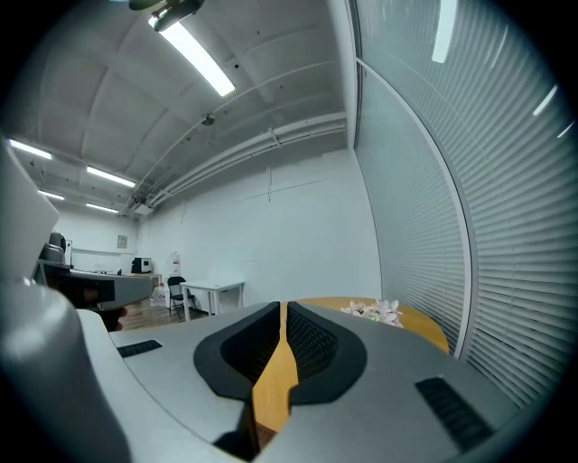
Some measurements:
- Please tell me the depth of the spot at pixel (201, 181) as seen from the camera. Answer in a sentence.
- Seen from the camera, the spot at pixel (201, 181) lies at a depth of 2.81m.
- Relative to the camera, is the spot at pixel (339, 174) farther off than the spot at pixel (209, 219)?
- nope
- Which is nearer in depth, the spot at pixel (215, 193) or the spot at pixel (358, 217)? Answer in a sentence.
- Checking the spot at pixel (215, 193) against the spot at pixel (358, 217), the one with less depth is the spot at pixel (358, 217).
- I want to know how far the spot at pixel (272, 261) is from the camera. Answer in a sentence.
- In camera coordinates, the spot at pixel (272, 261) has a depth of 1.91m.
- Given 3.9m, is the spot at pixel (297, 285) nearer the camera than that?
- yep
